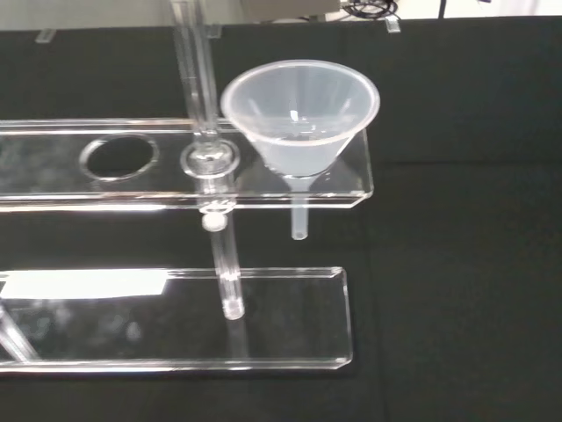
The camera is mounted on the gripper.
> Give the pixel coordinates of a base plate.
(176, 326)
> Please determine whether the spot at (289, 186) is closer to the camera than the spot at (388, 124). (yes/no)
yes
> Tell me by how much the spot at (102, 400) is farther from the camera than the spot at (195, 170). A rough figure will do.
0.09 m
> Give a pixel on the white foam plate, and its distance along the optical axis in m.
white foam plate not found
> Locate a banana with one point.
not in this picture
